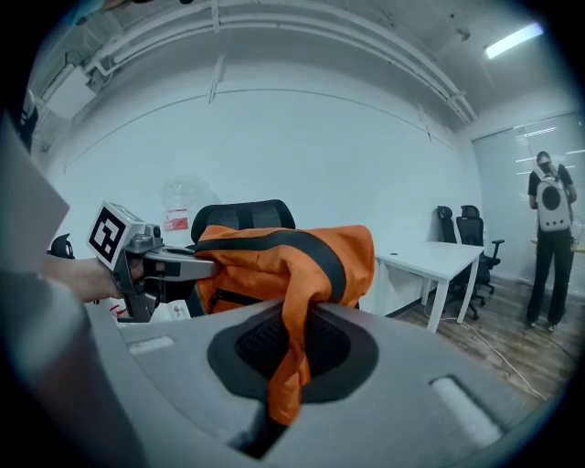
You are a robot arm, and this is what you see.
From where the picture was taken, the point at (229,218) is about 0.502 metres away.
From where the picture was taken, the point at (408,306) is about 1.245 metres away.
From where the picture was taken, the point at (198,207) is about 0.636 metres away.
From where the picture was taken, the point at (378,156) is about 1.052 metres away.
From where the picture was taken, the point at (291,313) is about 0.087 metres away.
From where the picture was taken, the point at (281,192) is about 0.901 metres away.
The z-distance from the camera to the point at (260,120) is 0.843 metres.
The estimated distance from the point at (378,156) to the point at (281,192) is 0.952 metres.
